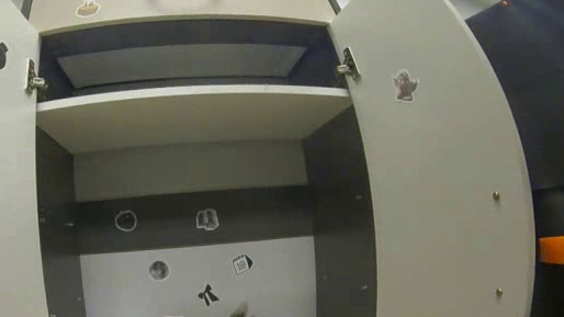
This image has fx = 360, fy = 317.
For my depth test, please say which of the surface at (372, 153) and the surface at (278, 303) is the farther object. surface at (278, 303)
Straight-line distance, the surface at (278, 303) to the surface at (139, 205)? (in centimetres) 35.9
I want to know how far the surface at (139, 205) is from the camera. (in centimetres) 62.0
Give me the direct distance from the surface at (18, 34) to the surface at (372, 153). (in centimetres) 51.7
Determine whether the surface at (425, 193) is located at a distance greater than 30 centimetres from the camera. yes
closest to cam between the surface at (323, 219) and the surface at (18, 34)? surface at (18, 34)
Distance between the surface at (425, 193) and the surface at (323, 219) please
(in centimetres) 31.1
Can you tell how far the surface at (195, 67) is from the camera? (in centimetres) 68.5
